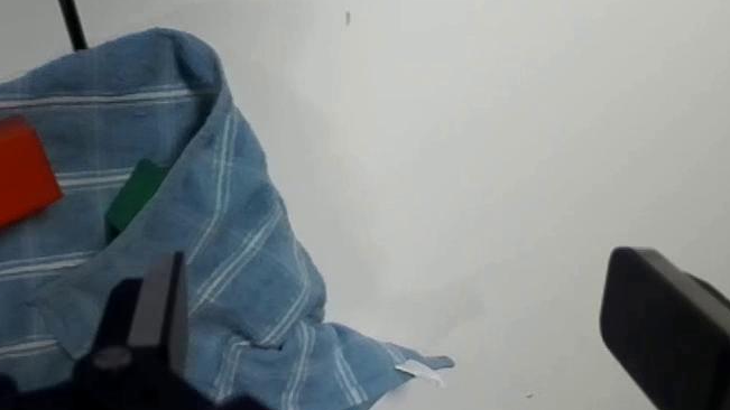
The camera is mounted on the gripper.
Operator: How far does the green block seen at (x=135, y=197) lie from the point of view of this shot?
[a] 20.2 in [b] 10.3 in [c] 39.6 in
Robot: [a]
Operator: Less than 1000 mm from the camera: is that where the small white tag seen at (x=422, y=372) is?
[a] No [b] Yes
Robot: [b]
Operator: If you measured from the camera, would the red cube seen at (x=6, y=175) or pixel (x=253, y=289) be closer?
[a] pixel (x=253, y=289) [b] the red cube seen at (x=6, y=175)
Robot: [b]
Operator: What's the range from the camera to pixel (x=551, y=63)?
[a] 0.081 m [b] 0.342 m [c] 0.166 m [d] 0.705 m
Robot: [d]
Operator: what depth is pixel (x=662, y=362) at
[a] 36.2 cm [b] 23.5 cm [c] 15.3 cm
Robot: [c]
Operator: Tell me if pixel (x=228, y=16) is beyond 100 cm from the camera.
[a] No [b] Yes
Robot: [a]
